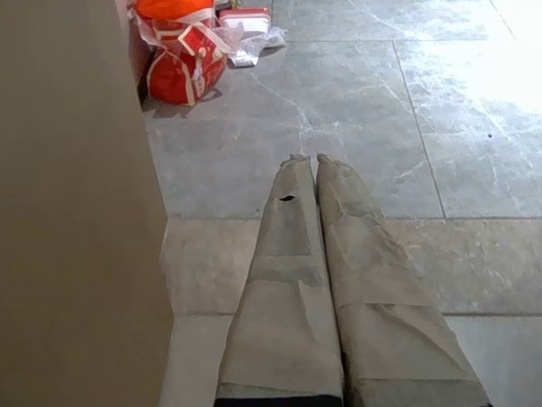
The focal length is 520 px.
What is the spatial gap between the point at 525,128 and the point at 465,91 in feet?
0.701

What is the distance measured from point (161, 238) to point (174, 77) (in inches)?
22.00

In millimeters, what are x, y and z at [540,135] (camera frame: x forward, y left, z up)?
(1352, -699, 178)

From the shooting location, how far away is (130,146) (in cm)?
75.8

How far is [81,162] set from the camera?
1.814 feet

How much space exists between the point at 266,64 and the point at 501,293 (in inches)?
39.59

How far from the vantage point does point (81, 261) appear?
549 millimetres

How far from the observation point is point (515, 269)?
3.410 ft

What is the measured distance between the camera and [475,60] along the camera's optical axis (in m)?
1.631

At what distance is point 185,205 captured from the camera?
1196mm

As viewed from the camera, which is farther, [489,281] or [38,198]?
[489,281]

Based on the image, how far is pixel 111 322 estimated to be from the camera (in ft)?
2.093

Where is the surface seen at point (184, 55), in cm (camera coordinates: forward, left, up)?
(139.4, 23.5, 39.7)

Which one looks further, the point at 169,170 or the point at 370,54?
the point at 370,54

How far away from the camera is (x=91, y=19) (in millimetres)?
637

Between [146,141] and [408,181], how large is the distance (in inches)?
24.62

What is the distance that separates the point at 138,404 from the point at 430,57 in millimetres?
1370

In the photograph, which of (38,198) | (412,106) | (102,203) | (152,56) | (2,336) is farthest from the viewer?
(152,56)

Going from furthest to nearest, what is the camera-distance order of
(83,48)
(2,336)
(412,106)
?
1. (412,106)
2. (83,48)
3. (2,336)

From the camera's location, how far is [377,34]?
1773mm

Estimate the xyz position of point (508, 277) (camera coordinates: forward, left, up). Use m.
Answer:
(1.023, -0.464, -0.146)

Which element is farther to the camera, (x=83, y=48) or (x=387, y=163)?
(x=387, y=163)

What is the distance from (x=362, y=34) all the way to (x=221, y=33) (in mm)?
499
